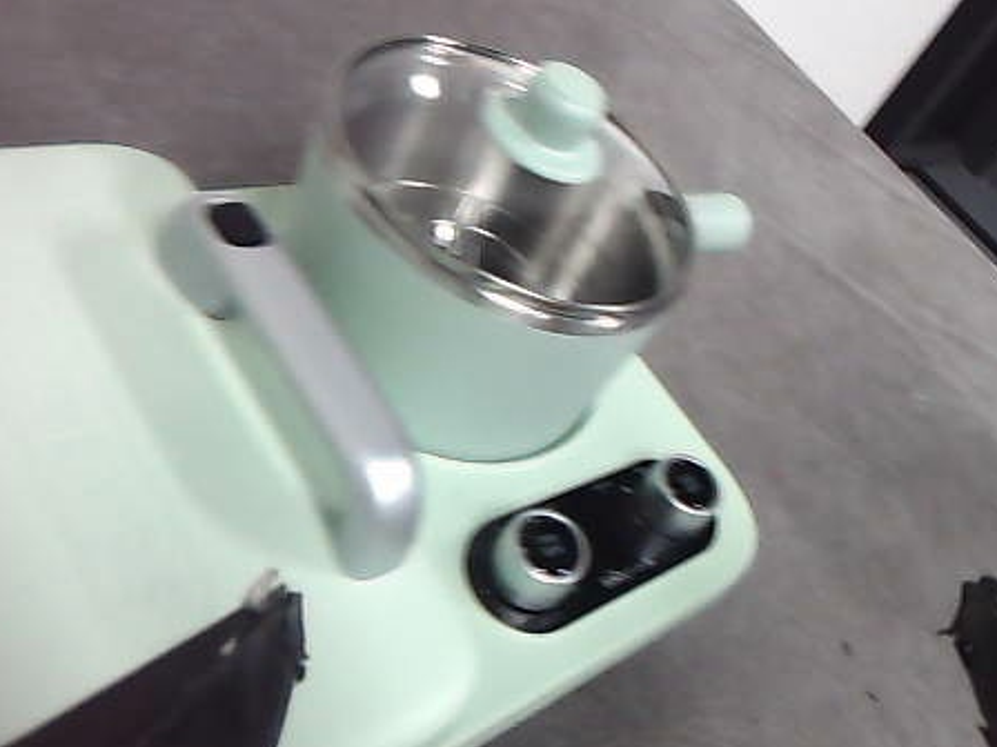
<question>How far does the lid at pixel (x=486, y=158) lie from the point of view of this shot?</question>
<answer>From the viewpoint of this photo, the lid at pixel (x=486, y=158) is 38.8 centimetres away.</answer>
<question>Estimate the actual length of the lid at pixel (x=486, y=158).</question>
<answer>Along its longest axis, the lid at pixel (x=486, y=158) measures 15.5 centimetres.</answer>
